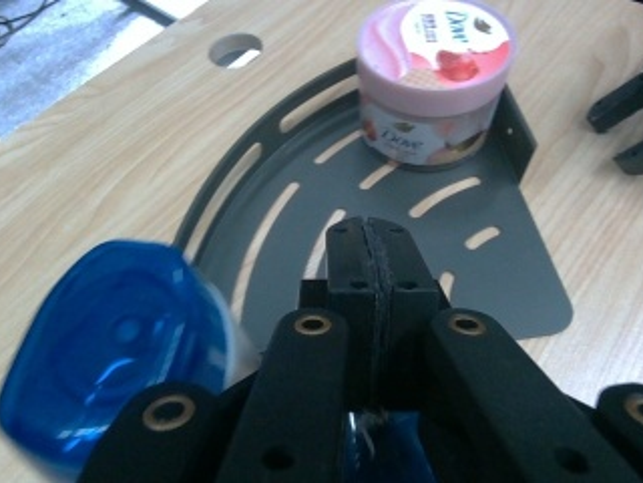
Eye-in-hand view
Q: Depth of the point at <601, 341> from the viewer?
[a] 7.9 cm [b] 23.3 cm [c] 13.5 cm [d] 40.1 cm
A: [b] 23.3 cm
Q: i need the depth for the point at <207, 288>
[a] 6.0 cm [b] 9.9 cm
A: [b] 9.9 cm
Q: Depth of the point at <605, 359> from the viewer?
[a] 22.8 cm [b] 102.8 cm [c] 48.4 cm
A: [a] 22.8 cm
Q: How far into the scene is the point at <547, 369>, counting from the camera?
[a] 22.8 cm [b] 49.3 cm
A: [a] 22.8 cm
Q: Estimate depth: the point at <7, 39>.
[a] 339.2 cm [b] 736.6 cm [c] 1599.5 cm [d] 156.2 cm
A: [d] 156.2 cm
